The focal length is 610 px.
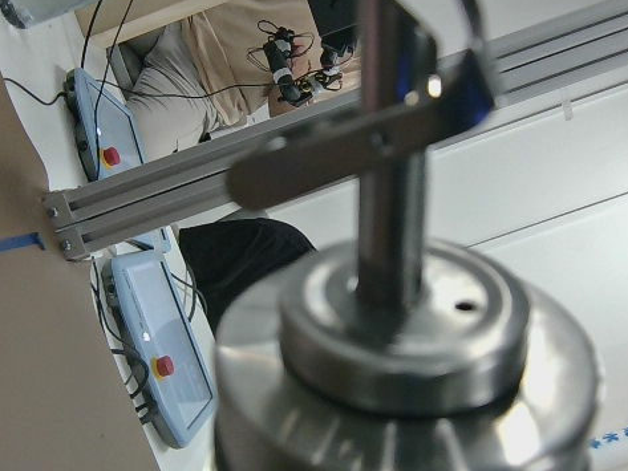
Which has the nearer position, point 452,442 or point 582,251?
point 452,442

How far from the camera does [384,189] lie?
13.8 cm

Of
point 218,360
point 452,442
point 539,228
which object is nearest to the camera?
point 452,442

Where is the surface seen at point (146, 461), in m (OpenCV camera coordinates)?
(-0.167, 0.225, 0.614)

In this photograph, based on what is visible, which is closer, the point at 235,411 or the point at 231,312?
the point at 235,411

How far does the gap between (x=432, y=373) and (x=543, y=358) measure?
0.036 meters

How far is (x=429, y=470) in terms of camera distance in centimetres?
12.1

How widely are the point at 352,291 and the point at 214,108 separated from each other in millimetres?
1552

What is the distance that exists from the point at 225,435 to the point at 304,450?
2.5cm

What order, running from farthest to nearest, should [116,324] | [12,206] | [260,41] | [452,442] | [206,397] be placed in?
[260,41] → [206,397] → [116,324] → [12,206] → [452,442]

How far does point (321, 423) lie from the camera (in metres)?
0.131

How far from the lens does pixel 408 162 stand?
0.450 ft

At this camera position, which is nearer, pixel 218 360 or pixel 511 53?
pixel 218 360

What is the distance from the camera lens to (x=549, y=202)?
2486 millimetres

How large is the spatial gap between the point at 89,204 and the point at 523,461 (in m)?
0.522

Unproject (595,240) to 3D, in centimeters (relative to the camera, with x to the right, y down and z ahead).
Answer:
(114.7, 2.2, 249.0)

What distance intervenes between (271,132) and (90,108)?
0.560 metres

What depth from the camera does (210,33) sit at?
5.224ft

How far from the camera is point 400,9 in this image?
129 mm

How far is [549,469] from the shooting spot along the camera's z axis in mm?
124

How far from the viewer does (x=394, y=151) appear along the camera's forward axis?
134 mm

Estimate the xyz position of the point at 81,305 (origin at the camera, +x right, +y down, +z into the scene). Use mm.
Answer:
(-222, 67, 588)

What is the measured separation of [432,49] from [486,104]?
0.054 ft
